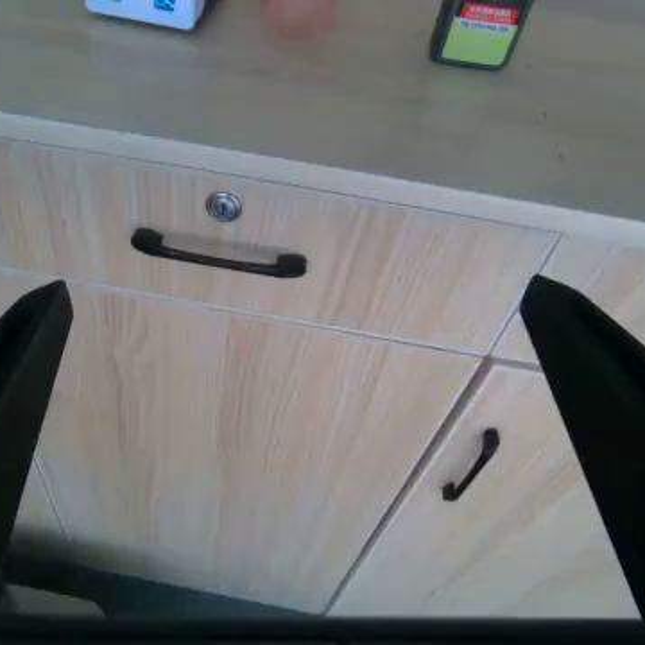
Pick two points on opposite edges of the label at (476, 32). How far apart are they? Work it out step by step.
True size ≈ 4.8 cm
Opposite edges: (451, 29), (513, 38)
Size in pixels = √((513 − 451)² + (38 − 29)²) = 63 px
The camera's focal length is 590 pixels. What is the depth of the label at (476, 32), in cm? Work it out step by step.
Distance = focal length × true size / size in pixels = 590 × 4.8 / 63 = 45.0 cm
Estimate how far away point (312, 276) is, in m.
0.45
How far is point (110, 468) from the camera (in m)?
0.80
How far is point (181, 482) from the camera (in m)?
0.80
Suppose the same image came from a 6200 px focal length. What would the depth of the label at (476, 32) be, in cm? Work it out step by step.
Distance = focal length × true size / size in pixels = 6200 × 4.8 / 63 = 472.4 cm
